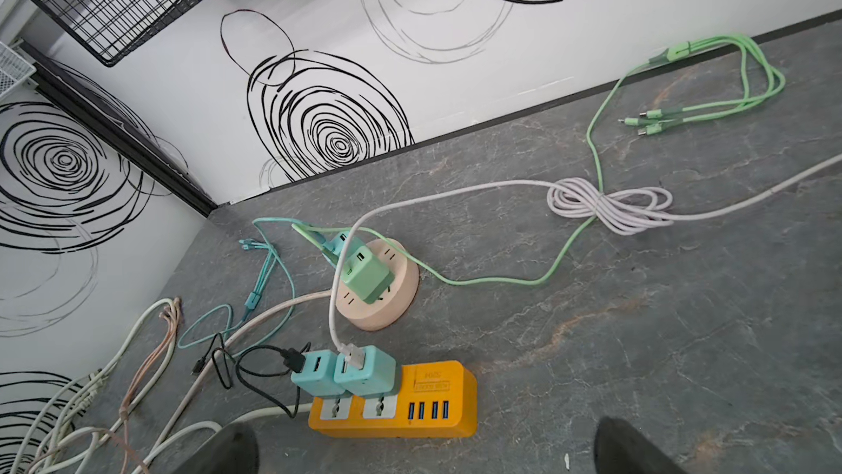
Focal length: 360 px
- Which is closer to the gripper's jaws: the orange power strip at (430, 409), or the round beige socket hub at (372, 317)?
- The orange power strip
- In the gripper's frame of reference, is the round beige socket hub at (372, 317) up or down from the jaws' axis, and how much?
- Down: 16.4 cm
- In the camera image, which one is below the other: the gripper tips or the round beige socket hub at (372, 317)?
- The gripper tips
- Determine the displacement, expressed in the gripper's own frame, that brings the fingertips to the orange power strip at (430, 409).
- Right: 0.7 cm / down: 16.7 cm / forward: 14.0 cm
